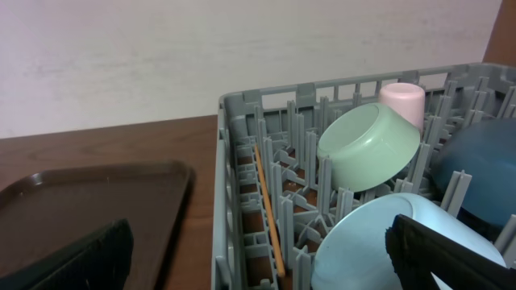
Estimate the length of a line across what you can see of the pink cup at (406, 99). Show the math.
True size ≈ 6.3 cm
Endpoints: (386, 84), (423, 112)
Apparent size = sqrt((423 - 386)^2 + (112 - 84)^2) = 46 px
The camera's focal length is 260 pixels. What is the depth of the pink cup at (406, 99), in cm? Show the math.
Depth = focal length * true size / apparent size = 260 * 6.3 / 46 = 35.6 cm
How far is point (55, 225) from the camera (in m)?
0.36
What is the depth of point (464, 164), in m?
0.25
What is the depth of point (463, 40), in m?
0.56
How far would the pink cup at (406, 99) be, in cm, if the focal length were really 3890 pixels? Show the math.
Depth = focal length * true size / apparent size = 3890 * 6.3 / 46 = 532.8 cm
